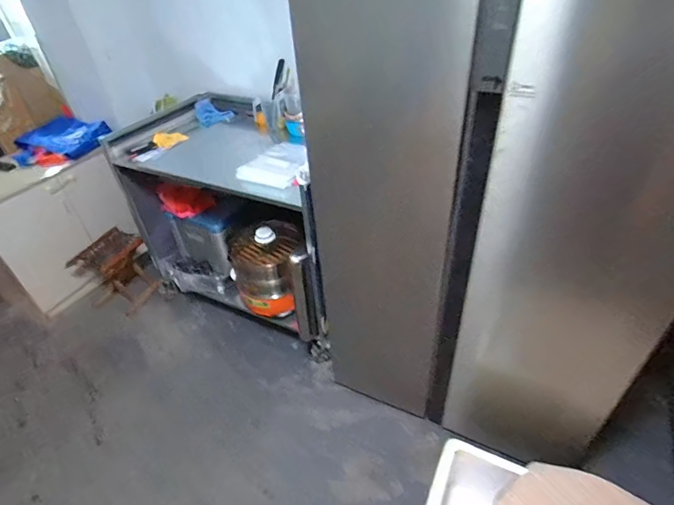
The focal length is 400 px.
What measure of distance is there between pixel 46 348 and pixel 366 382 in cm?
147.4

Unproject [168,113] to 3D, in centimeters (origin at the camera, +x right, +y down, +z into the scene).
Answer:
(-75.7, -62.2, 180.2)

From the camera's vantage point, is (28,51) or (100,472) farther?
(28,51)

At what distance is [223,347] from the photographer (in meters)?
1.838

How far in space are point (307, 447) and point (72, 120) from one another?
202.2cm

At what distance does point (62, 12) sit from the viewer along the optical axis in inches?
71.31

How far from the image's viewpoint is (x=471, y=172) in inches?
36.17

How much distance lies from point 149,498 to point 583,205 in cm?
186.4

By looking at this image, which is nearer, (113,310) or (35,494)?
(35,494)

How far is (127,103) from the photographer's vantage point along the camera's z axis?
2.086m

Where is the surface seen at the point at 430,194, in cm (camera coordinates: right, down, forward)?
(24.1, -14.9, 103.5)

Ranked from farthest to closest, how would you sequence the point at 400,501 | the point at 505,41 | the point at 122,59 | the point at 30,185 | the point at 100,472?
the point at 122,59, the point at 30,185, the point at 100,472, the point at 400,501, the point at 505,41

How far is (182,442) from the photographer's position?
155.9cm

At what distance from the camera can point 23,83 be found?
79.49 inches

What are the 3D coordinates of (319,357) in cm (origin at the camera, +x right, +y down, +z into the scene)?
(-7.7, 45.0, 172.3)

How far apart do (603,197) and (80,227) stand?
7.529 feet

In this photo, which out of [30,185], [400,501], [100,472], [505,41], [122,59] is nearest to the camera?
[505,41]

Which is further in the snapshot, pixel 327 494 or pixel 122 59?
pixel 122 59

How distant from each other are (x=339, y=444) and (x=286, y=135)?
125.3 cm

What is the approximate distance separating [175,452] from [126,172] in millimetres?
1135

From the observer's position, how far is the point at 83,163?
75.17 inches

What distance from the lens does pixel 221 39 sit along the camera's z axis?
5.813ft

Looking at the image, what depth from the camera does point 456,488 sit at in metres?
1.130
